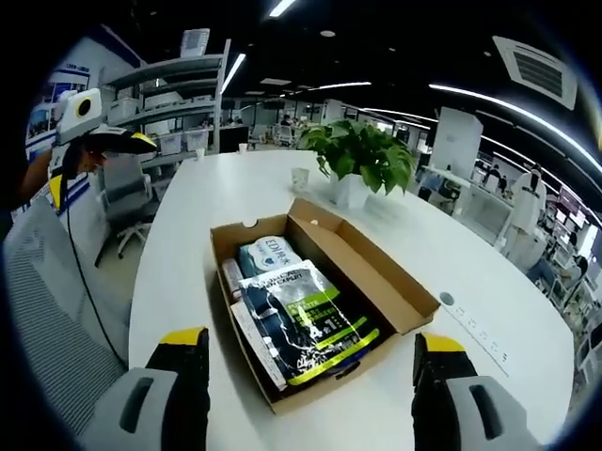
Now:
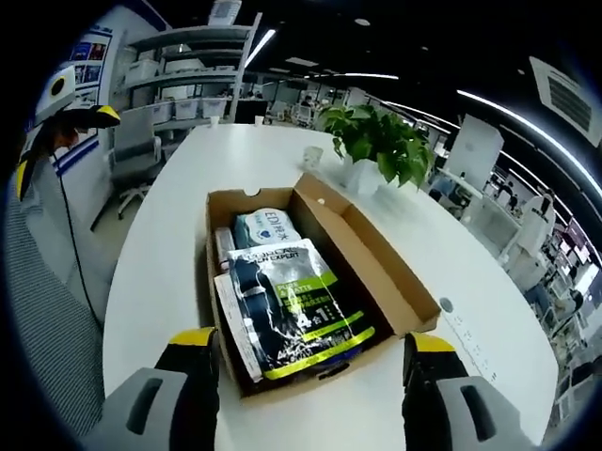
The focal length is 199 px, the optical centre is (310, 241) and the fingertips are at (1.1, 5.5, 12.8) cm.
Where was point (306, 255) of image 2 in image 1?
[308, 274]
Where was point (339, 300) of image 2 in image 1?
[343, 310]
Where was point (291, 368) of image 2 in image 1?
[310, 374]
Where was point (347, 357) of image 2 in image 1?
[358, 357]
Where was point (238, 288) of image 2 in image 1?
[254, 313]
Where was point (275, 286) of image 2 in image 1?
[286, 306]
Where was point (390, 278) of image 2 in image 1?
[389, 283]
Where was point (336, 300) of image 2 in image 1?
[341, 310]
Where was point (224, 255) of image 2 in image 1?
[234, 284]
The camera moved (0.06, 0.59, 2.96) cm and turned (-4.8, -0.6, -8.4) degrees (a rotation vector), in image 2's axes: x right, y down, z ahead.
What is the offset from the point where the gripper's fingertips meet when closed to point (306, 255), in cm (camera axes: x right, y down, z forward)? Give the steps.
In image 1: (308, 274)
Lens distortion: small
Without the rotation = (308, 274) rotated by (4.8, 0.6, 8.4) degrees = (307, 257)
Parallax in y = 257 − 255 = 2 px, too small to triangulate
Estimated depth ≈ 25.6 cm
Right of the camera = (x − centre x) × depth ÷ focal length = (306 − 310) × 25.6 ÷ 199 = -0.5 cm
Down from the camera = (y − centre y) × depth ÷ focal length = (255 − 241) × 25.6 ÷ 199 = 1.8 cm
Offset = (right, down, depth) − fingertips = (-0.5, 1.8, 25.6) − (1.1, 5.5, 12.8) = (-1.6, -3.7, 12.8) cm
Between the fingers? no
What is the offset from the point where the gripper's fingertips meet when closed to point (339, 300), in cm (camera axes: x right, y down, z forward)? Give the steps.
In image 1: (343, 310)
Lens distortion: small
Without the rotation = (343, 310) rotated by (4.8, 0.6, 8.4) degrees = (335, 296)
Parallax in x = 335 − 339 = -4 px, too small to triangulate
Estimated depth ≈ 21.2 cm
Right of the camera ≈ 3.1 cm
Down from the camera ≈ 6.5 cm
Offset = (right, down, depth) − fingertips = (3.1, 6.5, 21.2) − (1.1, 5.5, 12.8) = (2.0, 1.0, 8.4) cm
Between the fingers? no
